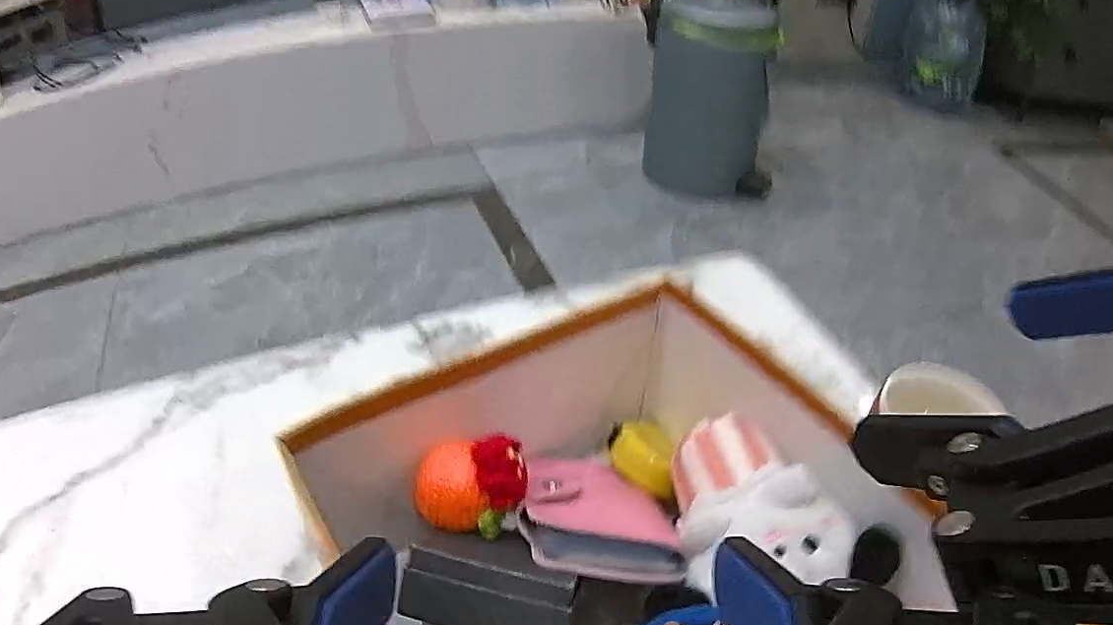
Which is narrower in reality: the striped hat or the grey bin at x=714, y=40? striped hat
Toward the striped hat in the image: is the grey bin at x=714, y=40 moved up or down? down
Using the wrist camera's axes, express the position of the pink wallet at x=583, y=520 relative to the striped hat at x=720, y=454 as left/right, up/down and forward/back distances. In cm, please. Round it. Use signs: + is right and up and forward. -6, -3, 0
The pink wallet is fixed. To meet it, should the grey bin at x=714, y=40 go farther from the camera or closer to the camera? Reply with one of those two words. closer
